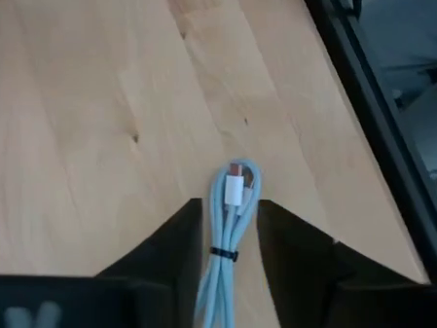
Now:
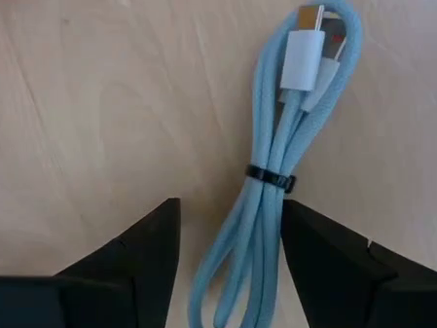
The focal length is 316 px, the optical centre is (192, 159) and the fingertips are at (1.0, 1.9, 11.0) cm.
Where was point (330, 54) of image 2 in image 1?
[247, 184]
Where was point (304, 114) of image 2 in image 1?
[238, 216]
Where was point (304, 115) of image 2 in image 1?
[238, 217]
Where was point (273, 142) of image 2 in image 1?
[224, 232]
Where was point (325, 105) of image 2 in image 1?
[248, 210]
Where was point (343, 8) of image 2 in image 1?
[251, 165]
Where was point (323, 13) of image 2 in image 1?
[242, 167]
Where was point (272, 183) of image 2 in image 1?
[225, 256]
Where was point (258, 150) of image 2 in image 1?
[216, 237]
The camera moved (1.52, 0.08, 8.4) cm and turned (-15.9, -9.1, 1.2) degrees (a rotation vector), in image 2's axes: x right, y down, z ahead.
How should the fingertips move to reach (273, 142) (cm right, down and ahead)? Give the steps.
Match in image 1: (224, 232)
Lens distortion: small
With the camera's turn undone = (224, 232) rotated by (15.9, 9.1, -1.2) degrees = (275, 142)
Shift in x = 275 - 273 = 2 px, too small to triangulate
Depth ≈ 9.5 cm
Right of the camera = (x - centre x) * depth / focal length = (273 - 192) * 9.5 / 316 = 2.4 cm
Down from the camera = (y - centre y) * depth / focal length = (142 - 159) * 9.5 / 316 = -0.5 cm
Offset = (right, down, depth) - fingertips = (2.4, -0.5, 9.5) - (1.0, 1.9, 11.0) = (1.4, -2.4, -1.5) cm
If I closed now, would that point be between the fingertips? no
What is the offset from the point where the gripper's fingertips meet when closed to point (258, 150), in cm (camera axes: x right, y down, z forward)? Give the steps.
Match in image 1: (216, 237)
Lens distortion: small
With the camera's turn undone = (216, 237) rotated by (15.9, 9.1, -1.2) degrees = (267, 147)
Shift in x = 267 - 258 = 9 px, too small to triangulate
Depth ≈ 9.6 cm
Right of the camera = (x - centre x) * depth / focal length = (258 - 192) * 9.6 / 316 = 2.0 cm
Down from the camera = (y - centre y) * depth / focal length = (150 - 159) * 9.6 / 316 = -0.3 cm
Offset = (right, down, depth) - fingertips = (2.0, -0.3, 9.6) - (1.0, 1.9, 11.0) = (1.0, -2.2, -1.4) cm
If I closed now, would that point be between the fingertips? no
